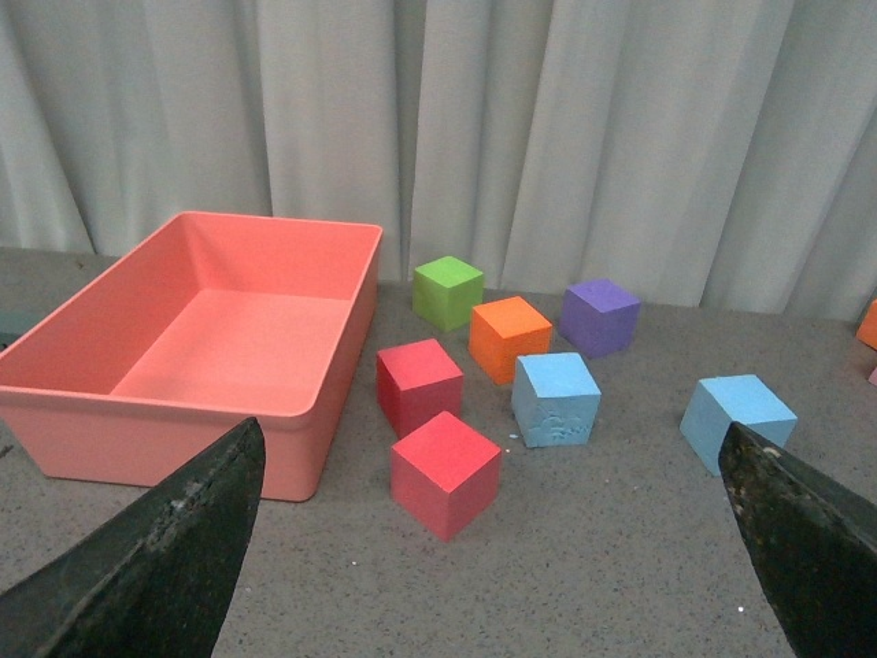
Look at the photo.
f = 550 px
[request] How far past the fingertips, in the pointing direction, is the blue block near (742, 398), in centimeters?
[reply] Approximately 30.3 cm
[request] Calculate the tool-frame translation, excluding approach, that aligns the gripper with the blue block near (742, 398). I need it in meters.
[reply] 0.255 m to the right, then 0.212 m down
